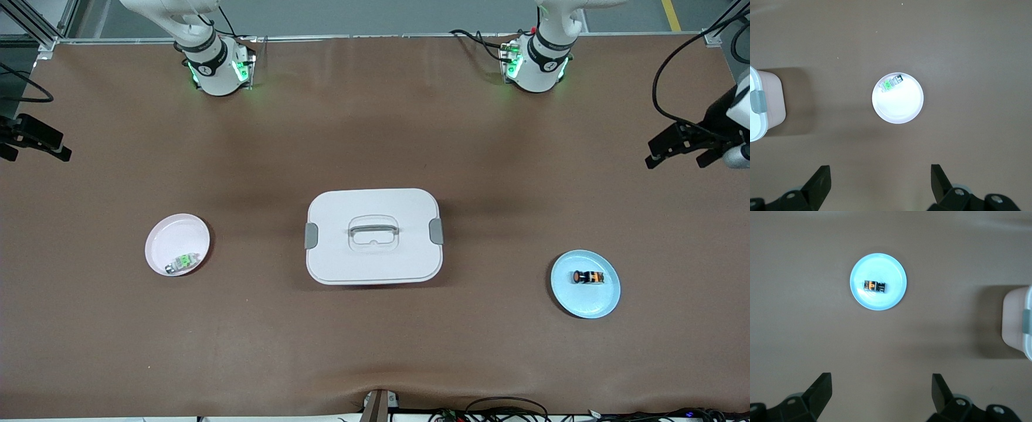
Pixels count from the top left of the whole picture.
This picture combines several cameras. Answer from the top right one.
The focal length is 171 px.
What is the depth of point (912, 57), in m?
0.61
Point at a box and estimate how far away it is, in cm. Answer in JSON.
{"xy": [767, 106], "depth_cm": 53.0}
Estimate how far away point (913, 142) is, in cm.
65.0
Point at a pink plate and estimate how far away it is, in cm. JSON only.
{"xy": [899, 107], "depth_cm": 63.1}
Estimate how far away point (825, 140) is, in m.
0.66
